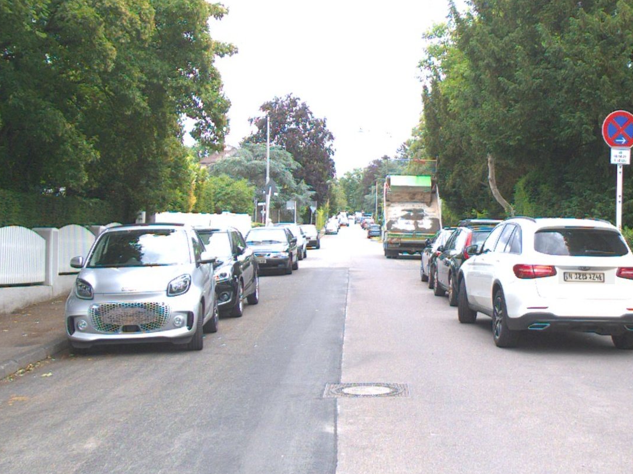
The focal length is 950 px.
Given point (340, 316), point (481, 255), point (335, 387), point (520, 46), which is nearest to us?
point (335, 387)

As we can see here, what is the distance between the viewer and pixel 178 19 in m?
18.6

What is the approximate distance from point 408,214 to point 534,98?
1745 centimetres

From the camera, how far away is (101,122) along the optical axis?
2428cm

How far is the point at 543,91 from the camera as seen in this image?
2897cm

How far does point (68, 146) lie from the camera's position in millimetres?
17625

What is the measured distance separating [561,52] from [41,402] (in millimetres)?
18631

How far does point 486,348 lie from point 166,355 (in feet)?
13.1

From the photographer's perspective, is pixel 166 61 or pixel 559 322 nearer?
pixel 559 322

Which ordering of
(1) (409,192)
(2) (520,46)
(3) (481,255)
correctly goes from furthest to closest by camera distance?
1. (1) (409,192)
2. (2) (520,46)
3. (3) (481,255)

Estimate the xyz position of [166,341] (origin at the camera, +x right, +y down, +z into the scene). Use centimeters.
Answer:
(-182, 121, 1170)

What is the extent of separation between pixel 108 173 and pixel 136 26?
817 cm

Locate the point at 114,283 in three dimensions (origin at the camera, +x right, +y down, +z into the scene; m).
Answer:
(-2.44, 0.54, 11.71)

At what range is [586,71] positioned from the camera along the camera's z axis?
23.6 meters

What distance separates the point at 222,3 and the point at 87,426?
14179mm

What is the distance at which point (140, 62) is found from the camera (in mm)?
18724

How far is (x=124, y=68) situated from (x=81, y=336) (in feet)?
29.1

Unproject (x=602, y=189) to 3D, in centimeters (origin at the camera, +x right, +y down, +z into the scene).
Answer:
(798, -125, 2594)

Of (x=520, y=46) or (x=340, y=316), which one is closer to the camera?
(x=340, y=316)

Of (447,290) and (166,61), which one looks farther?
(447,290)

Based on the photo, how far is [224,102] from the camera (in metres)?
19.1

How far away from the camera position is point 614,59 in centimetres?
2610

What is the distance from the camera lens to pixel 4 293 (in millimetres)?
15746
